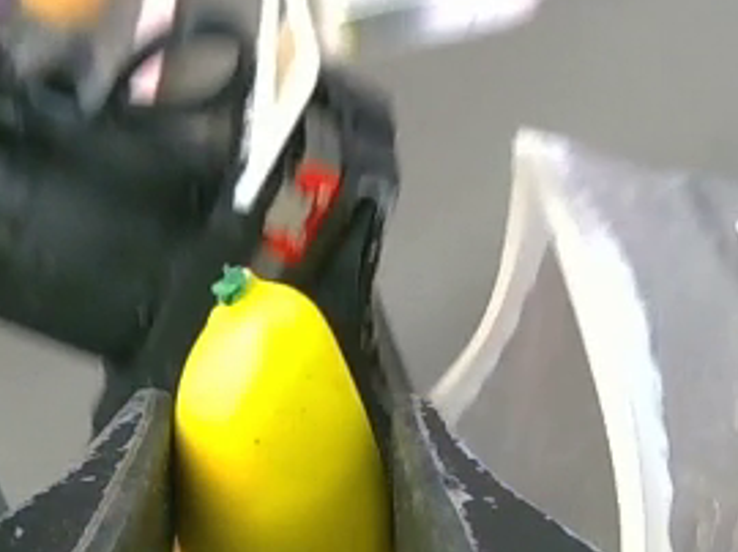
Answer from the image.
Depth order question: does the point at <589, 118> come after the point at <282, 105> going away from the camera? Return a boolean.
True
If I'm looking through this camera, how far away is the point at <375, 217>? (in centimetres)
22
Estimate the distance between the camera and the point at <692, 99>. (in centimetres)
44
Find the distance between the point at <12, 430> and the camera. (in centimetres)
42
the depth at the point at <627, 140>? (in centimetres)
44
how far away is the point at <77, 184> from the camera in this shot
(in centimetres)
21
